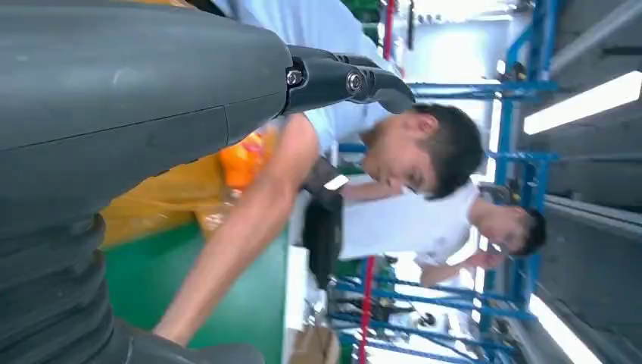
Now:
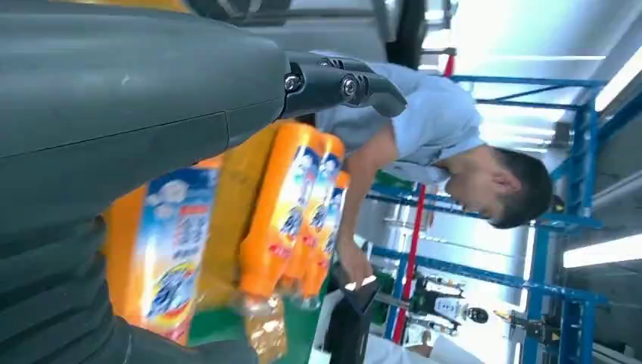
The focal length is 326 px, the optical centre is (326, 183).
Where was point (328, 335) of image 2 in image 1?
[305, 231]
